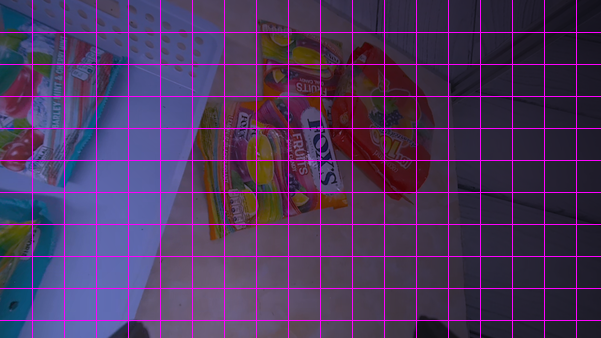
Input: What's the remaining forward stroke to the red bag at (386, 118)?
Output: About 10.4 in.
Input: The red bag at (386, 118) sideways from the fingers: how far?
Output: 4.8 in to the right.
